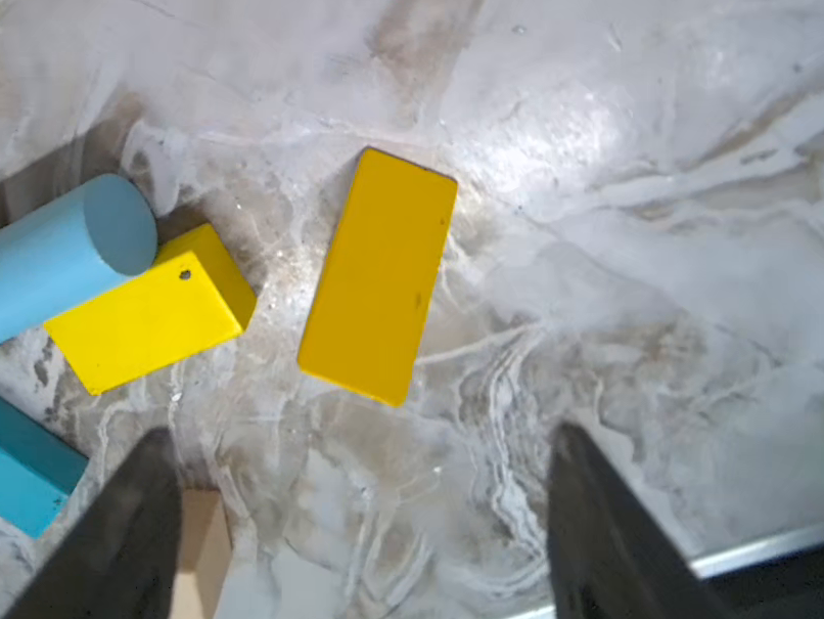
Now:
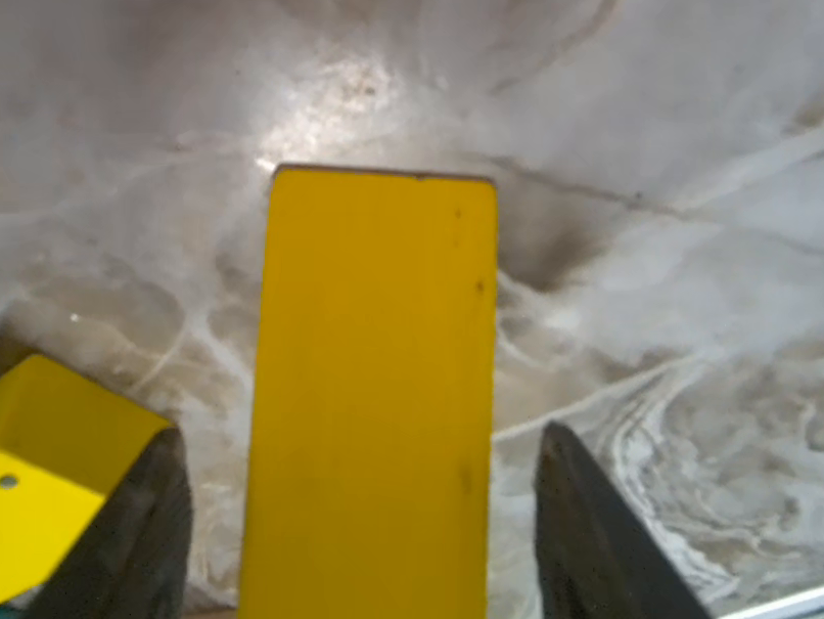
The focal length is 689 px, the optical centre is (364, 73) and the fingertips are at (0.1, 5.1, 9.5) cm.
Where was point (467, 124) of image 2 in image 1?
[451, 147]
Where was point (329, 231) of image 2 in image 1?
[383, 177]
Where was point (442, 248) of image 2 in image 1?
[427, 208]
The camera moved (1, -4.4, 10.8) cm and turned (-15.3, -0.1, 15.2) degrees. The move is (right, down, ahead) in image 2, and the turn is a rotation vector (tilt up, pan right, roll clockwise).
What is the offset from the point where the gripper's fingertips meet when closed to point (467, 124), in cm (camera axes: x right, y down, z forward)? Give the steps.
In image 1: (451, 147)
Lens distortion: small
Corrected for the turn = (451, 147) rotated by (15.3, 0.1, -15.2) degrees = (445, -62)
Parallax in y = -62 - 124 = -186 px
Pixels from centre = -62 - 73 = -135 px
Depth = (focal length · move down - pixels from centre · move ahead) / parallax = (689 · (-4.4) - (-135) · 10.8) / (-186) = (-3031.6 - (-1458)) / (-186) = -1573.6 / (-186) = 8.5 cm
Right of the camera = (x - centre x) · depth / focal length = (467 - 364) · 8.5 / 689 = 1.3 cm
Down from the camera = (y - centre y) · depth / focal length = (124 - 73) · 8.5 / 689 = 0.6 cm
From the fingertips = (right, down, depth) - fingertips = (1.3, 0.6, 8.5) - (0.1, 5.1, 9.5) = (1.2, -4.5, -1.0) cm
Between the fingers? no
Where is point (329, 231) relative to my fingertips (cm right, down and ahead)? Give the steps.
In image 1: (383, 177)
Lens distortion: small
Corrected for the turn = (383, 177) rotated by (15.3, 0.1, -15.2) degrees = (386, -15)
Parallax in y = -15 - 231 = -246 px
Pixels from centre = -15 - 73 = -88 px
Depth = (focal length · move down - pixels from centre · move ahead) / parallax = (689 · (-4.4) - (-88) · 10.8) / (-246) = (-3031.6 - (-950.4)) / (-246) = -2081.2 / (-246) = 8.5 cm
Right of the camera = (x - centre x) · depth / focal length = (329 - 364) · 8.5 / 689 = -0.4 cm
Down from the camera = (y - centre y) · depth / focal length = (231 - 73) · 8.5 / 689 = 1.9 cm
From the fingertips = (right, down, depth) - fingertips = (-0.4, 1.9, 8.5) - (0.1, 5.1, 9.5) = (-0.5, -3.2, -1.0) cm
Between the fingers? no
